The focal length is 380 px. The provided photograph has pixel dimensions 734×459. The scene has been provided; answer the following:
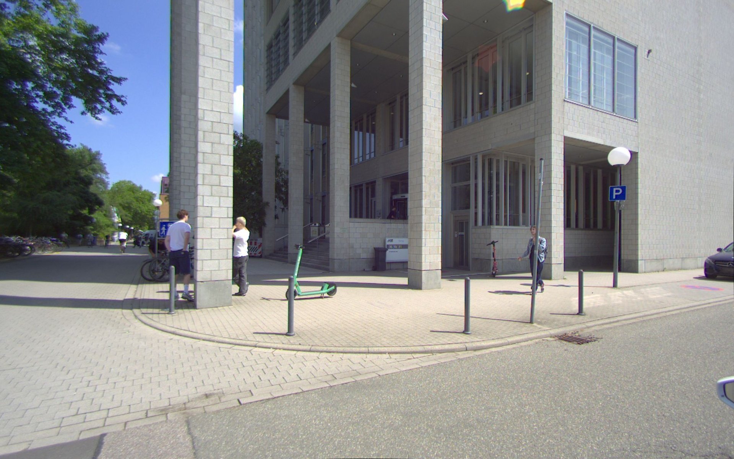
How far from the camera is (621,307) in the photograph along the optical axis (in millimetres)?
7874

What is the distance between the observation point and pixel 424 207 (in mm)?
9948

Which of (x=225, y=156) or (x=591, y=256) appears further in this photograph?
(x=591, y=256)

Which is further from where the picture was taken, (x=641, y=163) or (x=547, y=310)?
(x=641, y=163)

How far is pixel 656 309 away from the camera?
7868mm

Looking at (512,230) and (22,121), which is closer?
(512,230)

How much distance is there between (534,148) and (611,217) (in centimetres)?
974

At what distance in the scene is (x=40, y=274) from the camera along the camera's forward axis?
1224 cm

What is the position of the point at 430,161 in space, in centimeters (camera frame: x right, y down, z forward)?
(162, -180, 1003)

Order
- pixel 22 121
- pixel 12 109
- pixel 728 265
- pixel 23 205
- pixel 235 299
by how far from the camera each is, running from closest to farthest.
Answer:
pixel 235 299, pixel 728 265, pixel 12 109, pixel 22 121, pixel 23 205

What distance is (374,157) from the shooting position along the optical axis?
22.4 metres

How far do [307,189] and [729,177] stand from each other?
94.7 ft

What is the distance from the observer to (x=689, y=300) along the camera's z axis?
8797 mm

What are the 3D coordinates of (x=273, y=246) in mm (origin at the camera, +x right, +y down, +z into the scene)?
(-6213, 887, 24422)

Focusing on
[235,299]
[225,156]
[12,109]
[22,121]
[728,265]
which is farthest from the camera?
[22,121]

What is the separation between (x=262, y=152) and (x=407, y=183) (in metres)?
16.6

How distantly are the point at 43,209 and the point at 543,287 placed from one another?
50436mm

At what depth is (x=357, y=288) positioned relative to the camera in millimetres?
9624

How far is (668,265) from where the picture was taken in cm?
1685

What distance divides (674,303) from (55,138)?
27116 millimetres

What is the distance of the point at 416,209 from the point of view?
9996 mm

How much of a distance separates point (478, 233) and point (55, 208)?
47778 mm

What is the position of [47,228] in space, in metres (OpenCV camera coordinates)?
(-41.36, -0.41, 48.23)
